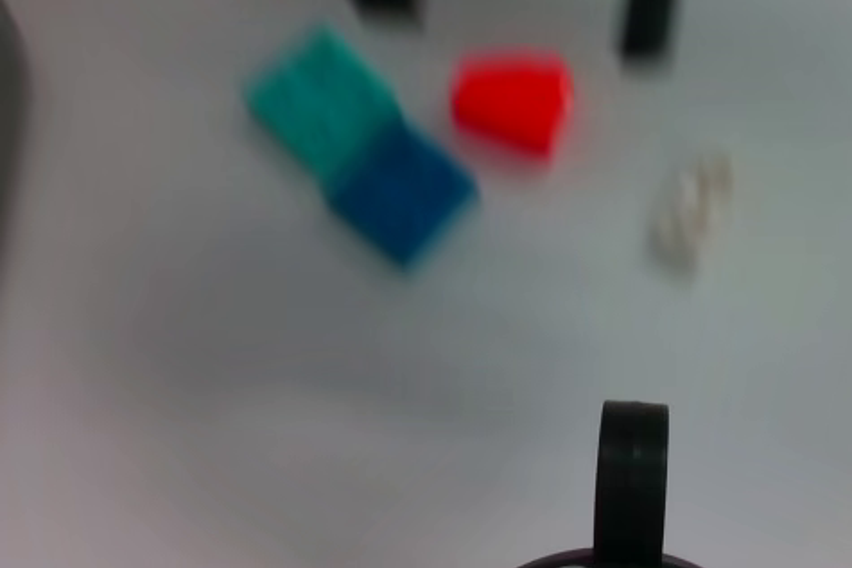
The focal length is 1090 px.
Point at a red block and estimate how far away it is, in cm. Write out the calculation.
Pixel: (512, 97)
Edges: (457, 77), (567, 113)
Size in pixels = √((567 − 457)² + (113 − 77)²) = 116 px
Real size ≈ 3.6 cm
Depth = focal length × real size ÷ size in pixels = 1090 × 3.6 ÷ 116 = 33.8 cm
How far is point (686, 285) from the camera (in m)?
0.318
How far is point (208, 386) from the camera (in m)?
0.295
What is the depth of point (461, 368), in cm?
30.3
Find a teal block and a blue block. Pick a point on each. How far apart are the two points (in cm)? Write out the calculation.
Teal block: at (320, 101), depth ≈ 32.1 cm
Blue block: at (404, 194), depth ≈ 31.1 cm
Difference in the image plane ≈ 3.8 cm
Depth difference = 32.1 − 31.1 = 1.0 cm
Distance = √(difference in the image plane² + depth difference²) = √(3.8² + 1.0²) = 3.9 cm
